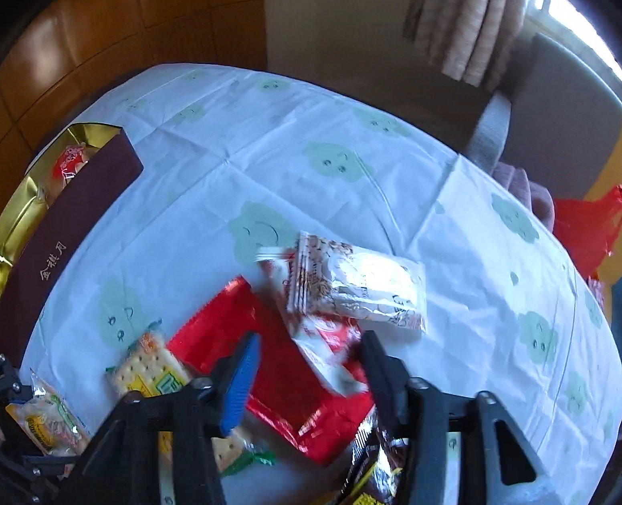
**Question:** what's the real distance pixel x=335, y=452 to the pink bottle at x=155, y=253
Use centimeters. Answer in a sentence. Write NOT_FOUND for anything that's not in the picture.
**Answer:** NOT_FOUND

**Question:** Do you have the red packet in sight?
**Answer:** Yes.

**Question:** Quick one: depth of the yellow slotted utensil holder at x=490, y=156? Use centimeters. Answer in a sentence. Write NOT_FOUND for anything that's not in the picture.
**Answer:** NOT_FOUND

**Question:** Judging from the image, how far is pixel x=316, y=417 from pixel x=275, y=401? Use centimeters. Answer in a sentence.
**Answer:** My estimate is 2 centimetres.

